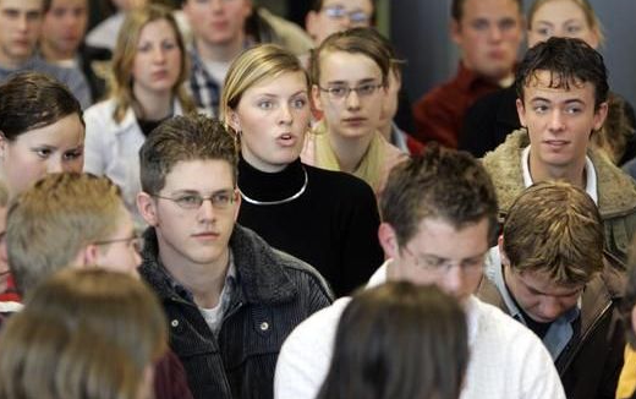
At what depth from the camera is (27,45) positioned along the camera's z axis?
14059mm

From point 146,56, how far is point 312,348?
221 inches

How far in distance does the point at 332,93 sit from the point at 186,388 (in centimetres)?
357

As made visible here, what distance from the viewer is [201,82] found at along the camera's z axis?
13901 millimetres

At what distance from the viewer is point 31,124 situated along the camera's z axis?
31.3ft

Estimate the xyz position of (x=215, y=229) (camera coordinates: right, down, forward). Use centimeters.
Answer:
(-25, 7, 819)

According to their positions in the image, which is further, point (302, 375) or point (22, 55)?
point (22, 55)

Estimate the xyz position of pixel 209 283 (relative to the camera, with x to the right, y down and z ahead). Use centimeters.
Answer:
(-28, 21, 843)

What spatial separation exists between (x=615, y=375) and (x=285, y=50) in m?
2.06

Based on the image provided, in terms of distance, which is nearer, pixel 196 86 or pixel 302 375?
pixel 302 375

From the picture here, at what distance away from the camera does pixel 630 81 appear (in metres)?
13.2

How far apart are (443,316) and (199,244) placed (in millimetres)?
2221

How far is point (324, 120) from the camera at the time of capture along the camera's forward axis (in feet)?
35.7

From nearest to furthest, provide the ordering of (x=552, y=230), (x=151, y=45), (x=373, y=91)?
1. (x=552, y=230)
2. (x=373, y=91)
3. (x=151, y=45)

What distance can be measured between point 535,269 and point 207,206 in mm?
842

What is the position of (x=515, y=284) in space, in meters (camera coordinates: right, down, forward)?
(0.51, 0.22, 8.47)

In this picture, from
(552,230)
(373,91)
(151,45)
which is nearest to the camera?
(552,230)

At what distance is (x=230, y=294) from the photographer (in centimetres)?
852

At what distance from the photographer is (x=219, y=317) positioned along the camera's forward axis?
848cm

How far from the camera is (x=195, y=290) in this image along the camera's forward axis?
27.7ft

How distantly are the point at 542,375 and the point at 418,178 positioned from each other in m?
0.52

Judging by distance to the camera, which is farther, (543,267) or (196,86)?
(196,86)

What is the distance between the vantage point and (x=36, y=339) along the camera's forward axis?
5.69m
